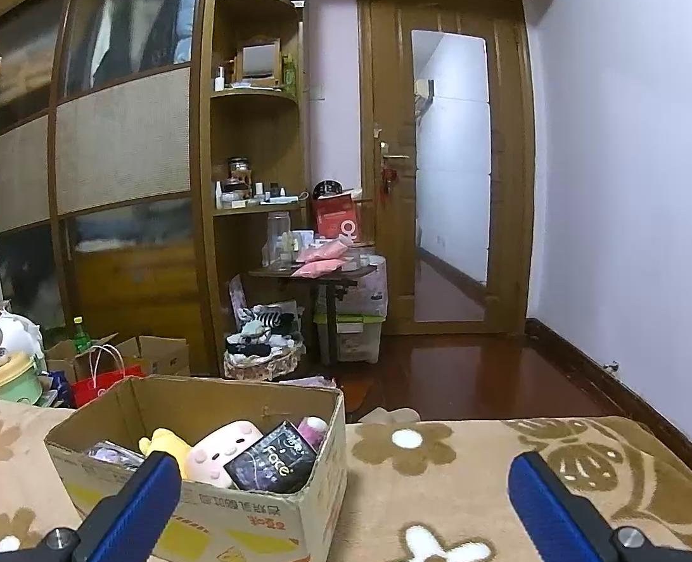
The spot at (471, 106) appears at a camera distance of one hundred eighty-six centimetres.
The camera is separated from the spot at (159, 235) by one hundred forty-three centimetres.
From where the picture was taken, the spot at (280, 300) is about one hundred sixty-three centimetres away.
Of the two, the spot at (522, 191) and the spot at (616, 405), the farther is the spot at (522, 191).
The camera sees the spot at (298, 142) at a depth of one hundred fifty-three centimetres.
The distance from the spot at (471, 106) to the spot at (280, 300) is one hundred forty centimetres.
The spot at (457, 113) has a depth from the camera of one hundred eighty-eight centimetres.
